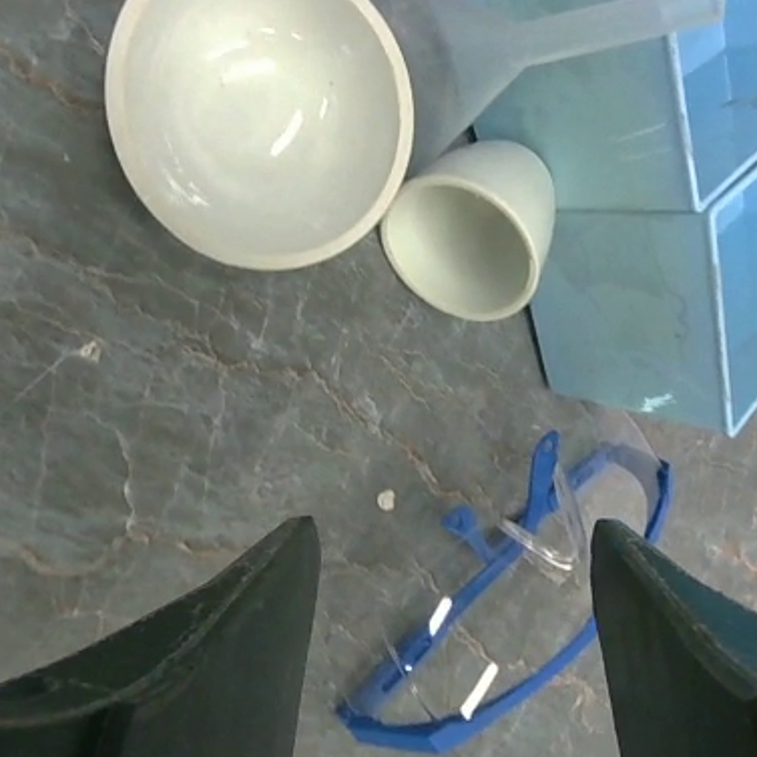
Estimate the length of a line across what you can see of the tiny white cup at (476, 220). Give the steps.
True size: about 5.0 cm
Opposite edges: (433, 306), (515, 143)
Size in pixels = sqrt((515 - 433)^2 + (306 - 143)^2) = 182 px
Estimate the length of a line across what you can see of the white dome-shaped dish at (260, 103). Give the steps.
True size: about 6.5 cm
Opposite edges: (107, 107), (412, 107)
Size in pixels = 412 - 107 = 305 px
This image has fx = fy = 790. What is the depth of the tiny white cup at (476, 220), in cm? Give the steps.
Depth = focal length * true size / size in pixels = 790 * 5.0 / 182 = 21.7 cm
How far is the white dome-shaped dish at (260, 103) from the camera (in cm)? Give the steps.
Depth = focal length * true size / size in pixels = 790 * 6.5 / 305 = 16.8 cm
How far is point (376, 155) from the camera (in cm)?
18.4
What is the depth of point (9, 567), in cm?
16.3
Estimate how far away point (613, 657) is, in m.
0.13
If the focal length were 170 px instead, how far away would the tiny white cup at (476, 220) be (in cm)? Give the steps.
Depth = focal length * true size / size in pixels = 170 * 5.0 / 182 = 4.7 cm
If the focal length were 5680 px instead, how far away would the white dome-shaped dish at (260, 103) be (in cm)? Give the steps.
Depth = focal length * true size / size in pixels = 5680 * 6.5 / 305 = 121.0 cm
